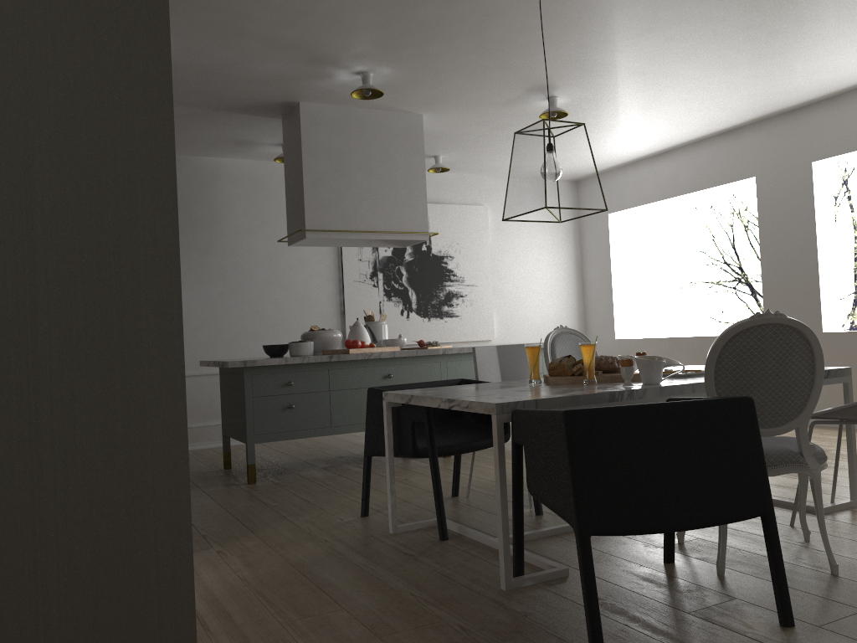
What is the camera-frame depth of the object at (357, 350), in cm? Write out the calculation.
Edges: (322, 353), (401, 348)
Real size parallel to the image plane ≈ 50.6 cm
Size in pixels = √((401 - 322)² + (353 - 348)²) = 79 px
Focal length ≈ 740 px
Depth = focal length · real size / size in pixels = 740 · 50.6 / 79 = 474.0 cm
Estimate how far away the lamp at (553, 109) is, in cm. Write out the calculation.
Edges: (539, 115), (567, 115)
Real size parallel to the image plane ≈ 19.1 cm
Size in pixels = 567 - 539 = 28 px
Depth = focal length · real size / size in pixels = 740 · 19.1 / 28 = 504.8 cm
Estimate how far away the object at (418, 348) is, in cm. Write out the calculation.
Edges: (400, 348), (452, 347)
Real size parallel to the image plane ≈ 36.3 cm
Size in pixels = √((452 - 400)² + (348 - 347)²) = 52 px
Depth = focal length · real size / size in pixels = 740 · 36.3 / 52 = 516.6 cm
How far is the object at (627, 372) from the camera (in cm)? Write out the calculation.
Edges: (626, 355), (628, 386)
Real size parallel to the image plane ≈ 11.1 cm
Size in pixels = √((628 - 626)² + (386 - 355)²) = 31 px
Depth = focal length · real size / size in pixels = 740 · 11.1 / 31 = 265.0 cm
